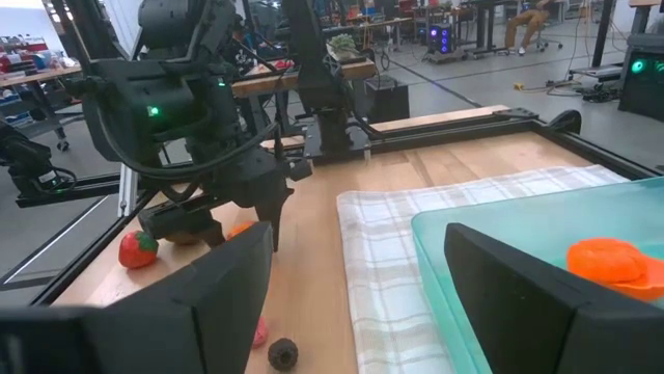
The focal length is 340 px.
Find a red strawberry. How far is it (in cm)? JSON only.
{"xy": [139, 245], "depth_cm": 40.4}
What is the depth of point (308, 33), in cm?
51.8
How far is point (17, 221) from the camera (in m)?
2.586
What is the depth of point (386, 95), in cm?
232.1
